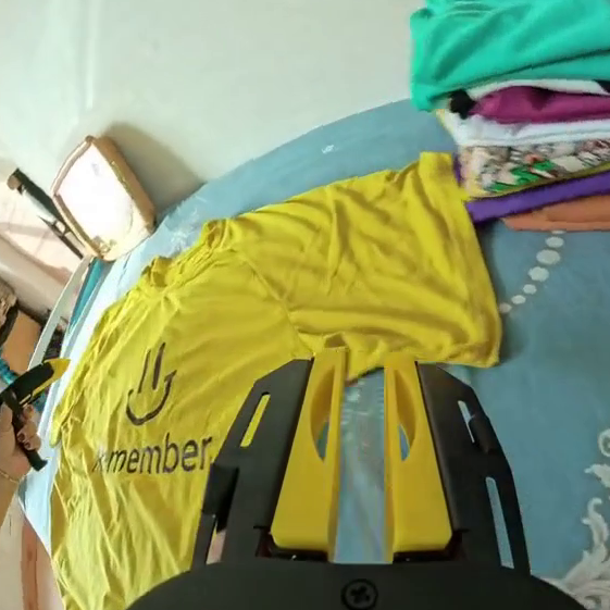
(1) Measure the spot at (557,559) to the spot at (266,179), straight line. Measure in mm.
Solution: 681
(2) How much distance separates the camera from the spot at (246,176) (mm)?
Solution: 682
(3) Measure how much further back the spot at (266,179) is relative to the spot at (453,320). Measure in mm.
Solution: 372
